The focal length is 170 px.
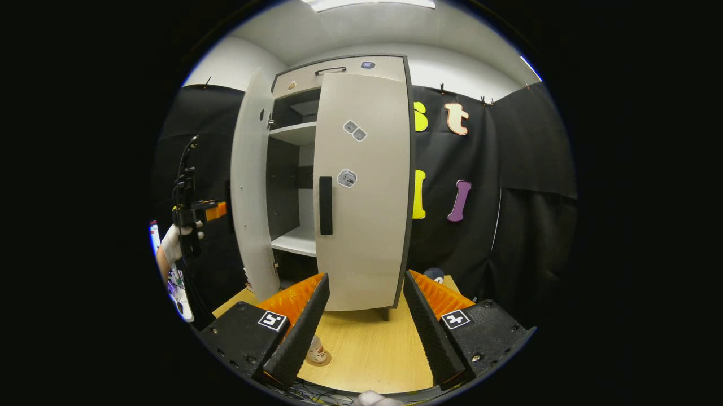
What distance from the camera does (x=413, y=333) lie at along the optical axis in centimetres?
41.7

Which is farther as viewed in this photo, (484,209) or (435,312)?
(484,209)

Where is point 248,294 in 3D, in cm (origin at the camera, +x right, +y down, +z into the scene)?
(-53.2, 41.8, 57.1)

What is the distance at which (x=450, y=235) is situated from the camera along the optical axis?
0.921 meters

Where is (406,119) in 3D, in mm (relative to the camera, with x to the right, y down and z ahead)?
(119, -291, 366)

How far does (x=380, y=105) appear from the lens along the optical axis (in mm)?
353

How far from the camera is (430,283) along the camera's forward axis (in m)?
0.117

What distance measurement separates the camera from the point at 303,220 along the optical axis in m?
0.713

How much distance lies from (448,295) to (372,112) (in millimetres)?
452

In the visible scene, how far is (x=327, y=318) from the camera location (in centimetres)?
50.5

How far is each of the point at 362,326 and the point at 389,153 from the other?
61.9cm

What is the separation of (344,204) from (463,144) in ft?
2.849

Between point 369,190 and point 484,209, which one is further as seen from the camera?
point 484,209

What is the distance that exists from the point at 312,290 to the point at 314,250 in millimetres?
386

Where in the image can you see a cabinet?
(361,186)

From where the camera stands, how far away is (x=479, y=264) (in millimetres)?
903

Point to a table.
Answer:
[367,343]

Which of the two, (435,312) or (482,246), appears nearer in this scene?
(435,312)

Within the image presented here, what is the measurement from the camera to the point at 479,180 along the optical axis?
808 mm
